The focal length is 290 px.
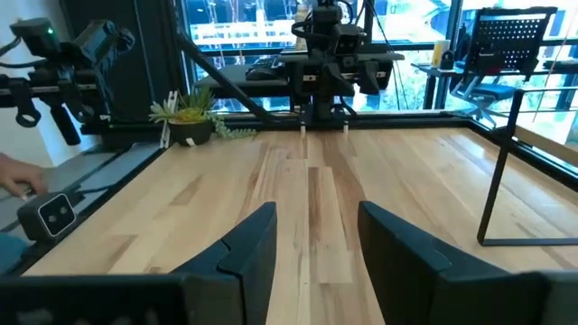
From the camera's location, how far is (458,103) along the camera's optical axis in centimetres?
342.2

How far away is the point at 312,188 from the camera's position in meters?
0.479

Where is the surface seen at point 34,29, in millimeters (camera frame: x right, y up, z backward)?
(-593, 305, -661)

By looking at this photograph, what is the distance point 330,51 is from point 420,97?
3.016 m

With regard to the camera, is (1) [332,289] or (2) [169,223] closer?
(1) [332,289]

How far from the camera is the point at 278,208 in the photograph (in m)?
0.428

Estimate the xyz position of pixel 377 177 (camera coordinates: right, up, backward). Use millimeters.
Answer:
(145, -25, -511)

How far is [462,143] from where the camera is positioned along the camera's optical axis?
65.0 cm

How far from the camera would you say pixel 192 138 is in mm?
658

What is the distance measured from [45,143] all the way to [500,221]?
3260 mm

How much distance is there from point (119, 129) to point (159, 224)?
49.8cm

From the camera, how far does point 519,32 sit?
2.050 m

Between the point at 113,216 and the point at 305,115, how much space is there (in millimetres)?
491

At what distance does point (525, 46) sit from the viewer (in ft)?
6.838

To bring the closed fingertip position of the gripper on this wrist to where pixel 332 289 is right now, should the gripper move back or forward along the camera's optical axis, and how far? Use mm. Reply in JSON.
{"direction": "forward", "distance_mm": 182}

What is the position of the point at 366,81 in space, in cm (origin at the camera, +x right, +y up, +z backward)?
(13.5, 15.4, -55.2)

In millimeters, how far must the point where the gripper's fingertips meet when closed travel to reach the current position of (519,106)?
275

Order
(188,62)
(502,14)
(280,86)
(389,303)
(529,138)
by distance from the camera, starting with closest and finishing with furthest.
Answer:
(389,303), (529,138), (188,62), (280,86), (502,14)

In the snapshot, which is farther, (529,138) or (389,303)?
(529,138)

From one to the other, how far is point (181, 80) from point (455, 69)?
230.1cm

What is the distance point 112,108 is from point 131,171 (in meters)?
0.363

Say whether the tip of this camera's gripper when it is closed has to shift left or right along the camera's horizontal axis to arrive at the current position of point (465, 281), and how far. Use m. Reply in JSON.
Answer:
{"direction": "right", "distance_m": 0.019}

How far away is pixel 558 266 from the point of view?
31.0 cm

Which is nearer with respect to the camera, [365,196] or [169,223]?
[169,223]

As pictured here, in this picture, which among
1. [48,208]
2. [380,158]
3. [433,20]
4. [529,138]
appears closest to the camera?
[529,138]

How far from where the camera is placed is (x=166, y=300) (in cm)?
3.6

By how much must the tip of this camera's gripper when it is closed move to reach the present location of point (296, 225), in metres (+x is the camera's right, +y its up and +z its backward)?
(-0.008, -0.064, -0.281)
